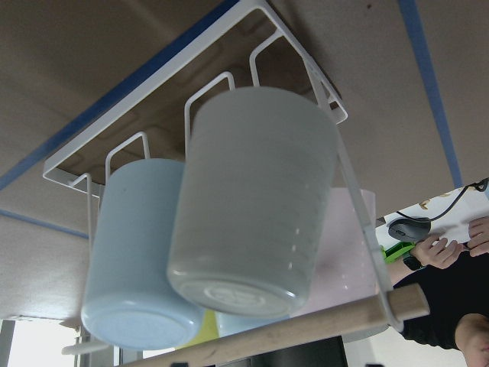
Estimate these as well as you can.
The real-world width of the white cup at <258, 175> is close to 6.5 cm.
The white cup at <258, 175> sits 14.4 cm from the camera.
In the real world, the longest dimension of the white cup at <258, 175> is about 10.2 cm.
